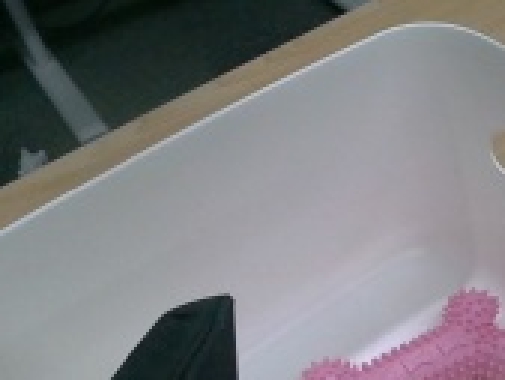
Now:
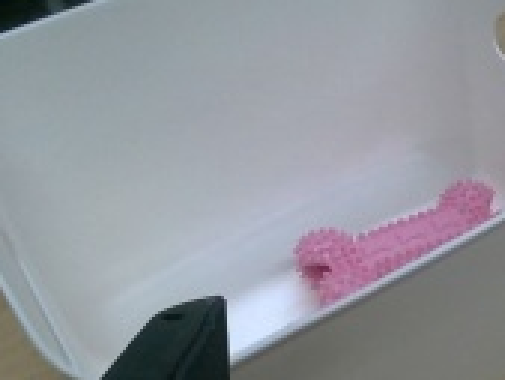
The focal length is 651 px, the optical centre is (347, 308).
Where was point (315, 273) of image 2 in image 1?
out of view
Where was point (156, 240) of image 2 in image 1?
hidden
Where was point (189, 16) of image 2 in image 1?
[172, 179]
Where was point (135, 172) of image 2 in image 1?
[128, 326]
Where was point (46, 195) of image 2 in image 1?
[38, 373]
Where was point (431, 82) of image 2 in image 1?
[426, 184]
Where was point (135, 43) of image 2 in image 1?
[118, 217]
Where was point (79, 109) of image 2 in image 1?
[64, 288]
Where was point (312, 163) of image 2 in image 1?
[308, 275]
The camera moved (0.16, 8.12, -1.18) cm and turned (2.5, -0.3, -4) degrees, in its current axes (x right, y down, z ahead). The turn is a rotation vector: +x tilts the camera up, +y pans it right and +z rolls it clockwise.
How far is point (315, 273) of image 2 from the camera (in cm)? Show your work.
Match in image 1: out of view, so can't triangulate
Depth ≈ 33.8 cm
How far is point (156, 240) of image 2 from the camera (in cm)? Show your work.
Match in image 1: hidden, so can't triangulate
Depth ≈ 34.8 cm
